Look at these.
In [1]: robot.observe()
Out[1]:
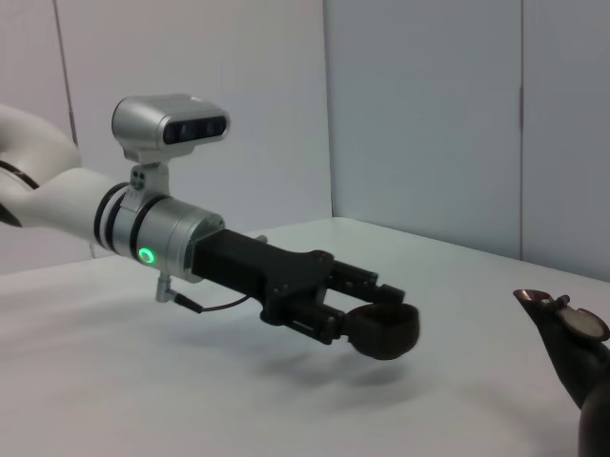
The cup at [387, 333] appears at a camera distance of 36 cm.
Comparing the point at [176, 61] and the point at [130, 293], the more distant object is the point at [176, 61].
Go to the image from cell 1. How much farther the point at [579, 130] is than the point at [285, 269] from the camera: 20 cm.
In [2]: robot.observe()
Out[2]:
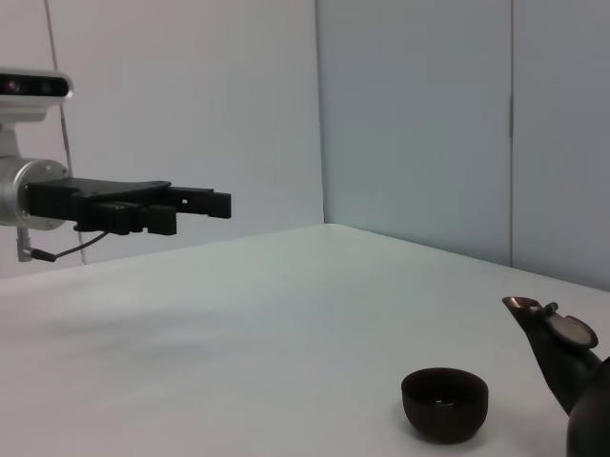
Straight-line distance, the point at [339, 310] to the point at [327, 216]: 45 cm.
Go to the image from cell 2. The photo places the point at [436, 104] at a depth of 75 cm.
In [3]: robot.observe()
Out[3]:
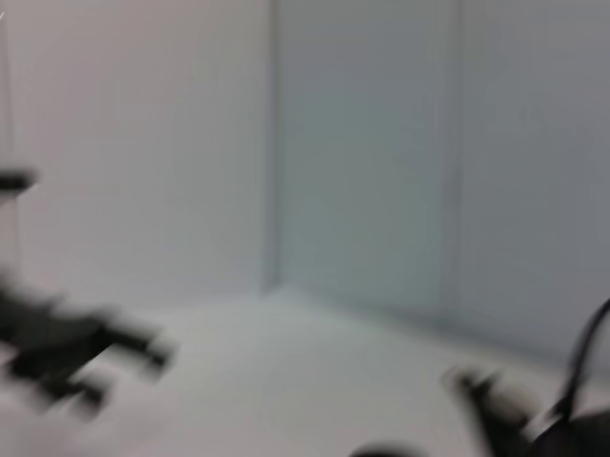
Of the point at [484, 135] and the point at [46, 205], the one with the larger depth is the point at [46, 205].
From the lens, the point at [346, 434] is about 44 cm away.
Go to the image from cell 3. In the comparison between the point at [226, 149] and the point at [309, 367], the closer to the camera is the point at [309, 367].
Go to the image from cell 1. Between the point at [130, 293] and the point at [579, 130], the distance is 51 cm.
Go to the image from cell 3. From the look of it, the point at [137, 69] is 82 cm from the camera.
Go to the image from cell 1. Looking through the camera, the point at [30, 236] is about 77 cm away.
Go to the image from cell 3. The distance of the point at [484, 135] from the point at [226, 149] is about 42 cm.
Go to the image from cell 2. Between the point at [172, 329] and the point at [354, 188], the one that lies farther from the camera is the point at [354, 188].
